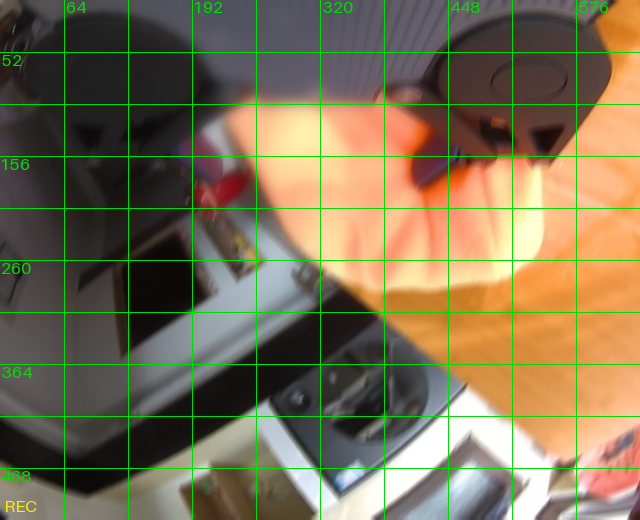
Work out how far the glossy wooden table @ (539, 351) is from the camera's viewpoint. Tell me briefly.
Estimated at 0.18 metres.
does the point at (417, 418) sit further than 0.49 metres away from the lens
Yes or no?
Yes.
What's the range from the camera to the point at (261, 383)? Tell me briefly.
1.53 metres, roughly.
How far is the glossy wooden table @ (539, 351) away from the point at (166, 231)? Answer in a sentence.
My estimate is 4.57 metres.
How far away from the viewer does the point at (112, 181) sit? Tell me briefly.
Roughly 5.99 metres.
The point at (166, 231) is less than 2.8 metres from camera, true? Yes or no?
No.
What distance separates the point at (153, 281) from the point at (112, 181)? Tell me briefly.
About 4.65 metres apart.
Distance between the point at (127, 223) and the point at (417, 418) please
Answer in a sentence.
That's roughly 5.29 metres.
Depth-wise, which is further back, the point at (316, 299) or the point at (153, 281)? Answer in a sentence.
That's the point at (153, 281).
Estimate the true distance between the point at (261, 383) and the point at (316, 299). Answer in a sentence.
They're about 0.74 metres apart.
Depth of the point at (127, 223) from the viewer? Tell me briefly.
Close to 4.54 metres.
